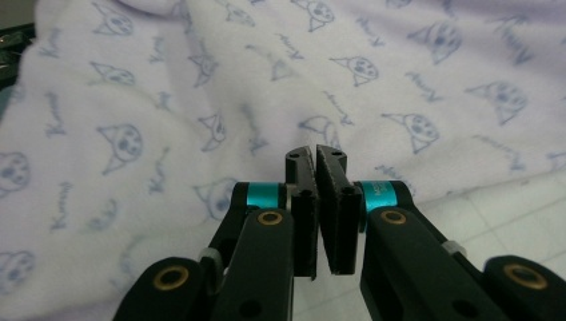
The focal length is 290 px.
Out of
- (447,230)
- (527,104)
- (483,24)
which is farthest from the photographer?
(483,24)

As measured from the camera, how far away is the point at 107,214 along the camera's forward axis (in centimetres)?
14.3

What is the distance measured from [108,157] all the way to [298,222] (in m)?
0.127

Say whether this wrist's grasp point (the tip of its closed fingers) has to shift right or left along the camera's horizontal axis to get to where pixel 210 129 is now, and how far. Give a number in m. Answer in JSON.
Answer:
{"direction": "left", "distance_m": 0.050}

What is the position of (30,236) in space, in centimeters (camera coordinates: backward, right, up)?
(-13.9, -12.2, -3.7)

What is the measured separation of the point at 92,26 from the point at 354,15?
0.628ft

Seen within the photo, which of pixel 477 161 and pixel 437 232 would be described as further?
pixel 477 161

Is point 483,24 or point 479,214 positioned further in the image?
point 483,24

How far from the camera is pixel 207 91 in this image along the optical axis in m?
0.178

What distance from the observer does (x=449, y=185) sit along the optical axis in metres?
0.143

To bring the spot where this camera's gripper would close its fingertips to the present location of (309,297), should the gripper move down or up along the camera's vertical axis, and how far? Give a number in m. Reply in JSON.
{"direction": "down", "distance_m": 0.051}

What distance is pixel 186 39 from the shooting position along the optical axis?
202 millimetres

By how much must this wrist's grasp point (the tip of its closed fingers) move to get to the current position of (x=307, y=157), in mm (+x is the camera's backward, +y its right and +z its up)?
(3, 1, 8)

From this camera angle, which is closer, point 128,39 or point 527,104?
point 527,104

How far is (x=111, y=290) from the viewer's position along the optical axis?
12.6 cm

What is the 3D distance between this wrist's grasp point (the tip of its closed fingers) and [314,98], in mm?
73

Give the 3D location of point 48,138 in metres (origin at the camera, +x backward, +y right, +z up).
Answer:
(-0.166, -0.135, 0.013)

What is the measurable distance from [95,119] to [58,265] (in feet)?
0.273

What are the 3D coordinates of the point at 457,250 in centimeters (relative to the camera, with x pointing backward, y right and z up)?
(-6.7, 4.0, -2.1)

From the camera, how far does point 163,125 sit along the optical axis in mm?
167

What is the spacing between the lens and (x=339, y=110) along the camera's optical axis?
6.62 inches

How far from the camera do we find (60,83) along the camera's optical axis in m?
0.186

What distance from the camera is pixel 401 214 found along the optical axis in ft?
0.241

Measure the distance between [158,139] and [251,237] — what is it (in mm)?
119

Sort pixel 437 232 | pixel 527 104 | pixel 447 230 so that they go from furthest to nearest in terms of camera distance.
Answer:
pixel 527 104 → pixel 447 230 → pixel 437 232

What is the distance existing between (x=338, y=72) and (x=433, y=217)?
10.1 cm

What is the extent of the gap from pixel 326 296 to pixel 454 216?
71 millimetres
